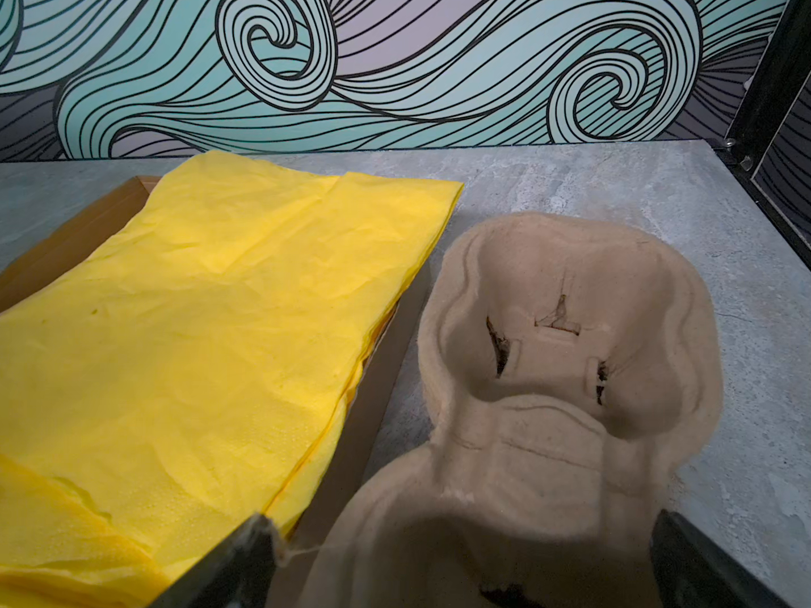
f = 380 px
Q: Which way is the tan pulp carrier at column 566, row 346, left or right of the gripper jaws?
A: right
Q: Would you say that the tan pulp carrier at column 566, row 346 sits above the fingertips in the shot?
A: yes
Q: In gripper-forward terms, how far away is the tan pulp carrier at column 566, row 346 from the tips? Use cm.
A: 9.3 centimetres
